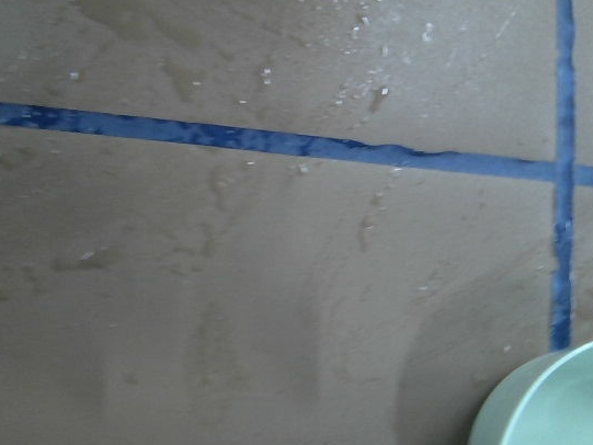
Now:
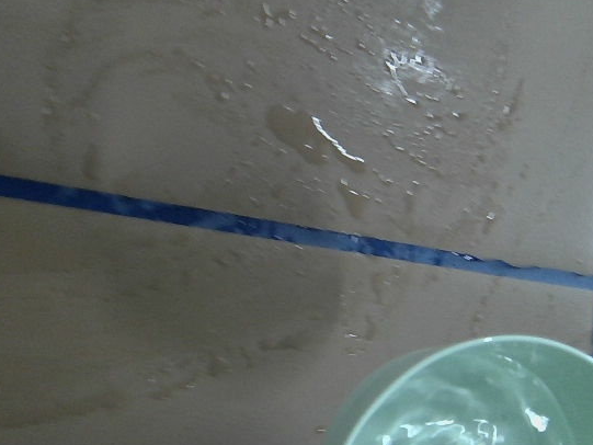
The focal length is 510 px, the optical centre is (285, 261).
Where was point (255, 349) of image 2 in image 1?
[45, 268]
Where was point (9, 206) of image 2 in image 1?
out of view
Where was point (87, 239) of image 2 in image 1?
out of view
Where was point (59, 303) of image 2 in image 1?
out of view
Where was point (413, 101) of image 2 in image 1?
out of view
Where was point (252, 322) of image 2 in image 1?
[40, 233]
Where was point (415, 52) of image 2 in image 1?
out of view
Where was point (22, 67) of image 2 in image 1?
out of view
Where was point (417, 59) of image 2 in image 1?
out of view
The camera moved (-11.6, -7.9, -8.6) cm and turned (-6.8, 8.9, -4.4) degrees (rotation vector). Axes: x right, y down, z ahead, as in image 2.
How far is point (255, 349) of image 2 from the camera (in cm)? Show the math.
Same point in image 1: (45, 268)
Lens distortion: small
With the camera's turn undone = (45, 268) rotated by (6.8, -8.9, 4.4) degrees = (-60, 181)
Shift in x = -60 - 255 = -315 px
Pixels from centre = -60 - 285 = -345 px
Depth = (focal length * move right - pixels from centre * move ahead) / shift = (510 * (-11.6) - (-345) * (-8.6)) / (-315) = (-5916 - 2967) / (-315) = -8883 / (-315) = 28.2 cm
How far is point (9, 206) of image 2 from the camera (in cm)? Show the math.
Same point in image 1: out of view, so can't triangulate
Estimated depth ~ 24.6 cm
